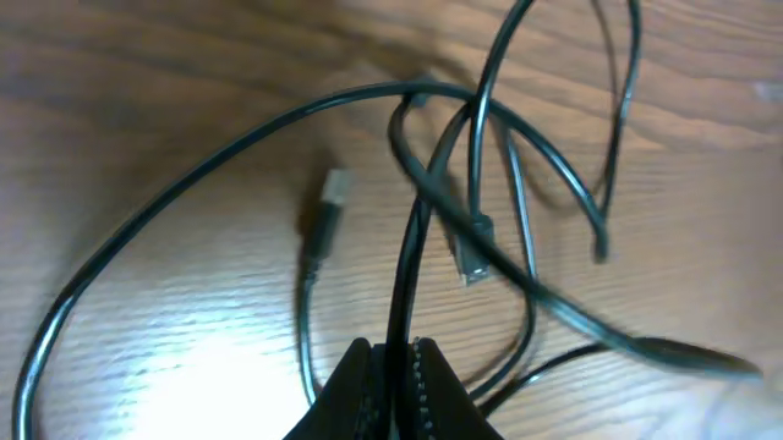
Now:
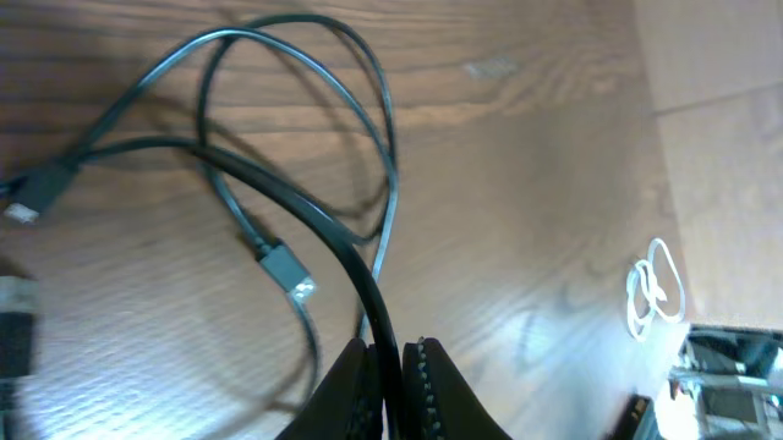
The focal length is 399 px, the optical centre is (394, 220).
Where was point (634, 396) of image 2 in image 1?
out of view
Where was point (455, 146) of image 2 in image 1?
[716, 172]
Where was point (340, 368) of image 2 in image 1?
on the gripper
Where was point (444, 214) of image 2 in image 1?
[681, 242]
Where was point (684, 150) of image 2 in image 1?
out of view
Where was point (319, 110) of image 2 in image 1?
[608, 95]
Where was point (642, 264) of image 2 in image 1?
out of view
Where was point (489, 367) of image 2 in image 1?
[669, 422]
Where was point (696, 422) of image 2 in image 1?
out of view
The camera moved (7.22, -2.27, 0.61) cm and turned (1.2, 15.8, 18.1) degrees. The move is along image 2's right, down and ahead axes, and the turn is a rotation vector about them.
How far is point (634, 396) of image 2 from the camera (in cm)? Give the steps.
Same point in image 1: out of view, so can't triangulate
Depth by eye ≈ 51.5 cm
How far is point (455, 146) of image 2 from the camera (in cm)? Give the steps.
Same point in image 1: (716, 172)
Lens distortion: small
Without the rotation = (716, 172) rotated by (-1.2, -15.8, -18.1) degrees = (541, 120)
Disparity in x = 541 − 455 = 86 px
Pixels from centre = 541 − 394 = 147 px
Depth = (focal length × move right − pixels from centre × move ahead) / disparity = (399 × 7.22 − 147 × 0.61) / 86 = (2880.78 − 89.67) / 86 = 2791.11 / 86 = 32.5 cm
